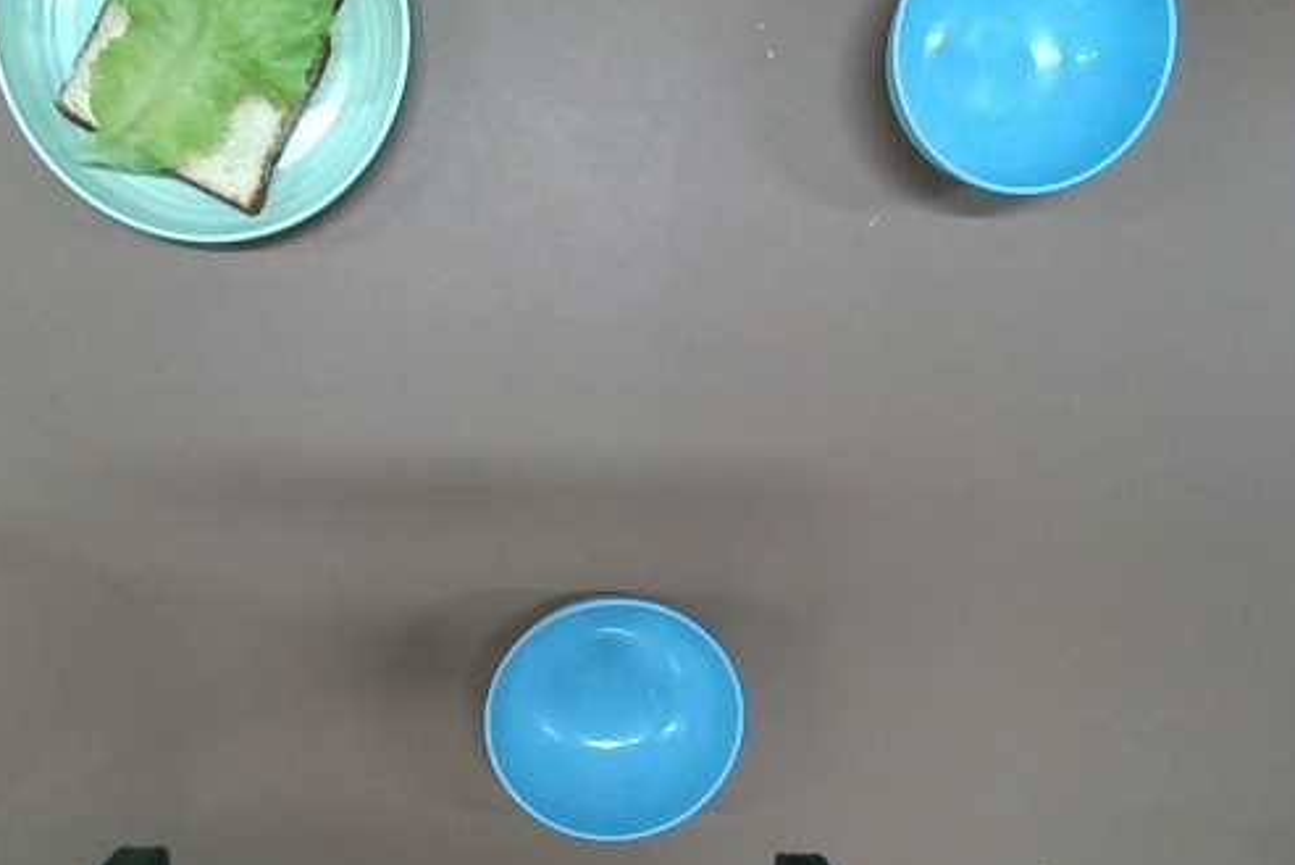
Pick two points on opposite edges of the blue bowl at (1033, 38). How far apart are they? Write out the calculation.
Physical span ≈ 13.6 cm
Edges: (889, 40), (1175, 40)
Span in the image = 1175 - 889 = 286 px
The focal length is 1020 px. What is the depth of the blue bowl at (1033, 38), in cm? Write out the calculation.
Depth = focal length * physical span / span in the image = 1020 * 13.6 / 286 = 48.5 cm
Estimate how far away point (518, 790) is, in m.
0.54
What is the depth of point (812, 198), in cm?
52.7
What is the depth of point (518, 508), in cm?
55.5
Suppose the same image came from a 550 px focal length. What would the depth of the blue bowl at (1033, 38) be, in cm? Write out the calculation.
Depth = focal length * physical span / span in the image = 550 * 13.6 / 286 = 26.2 cm
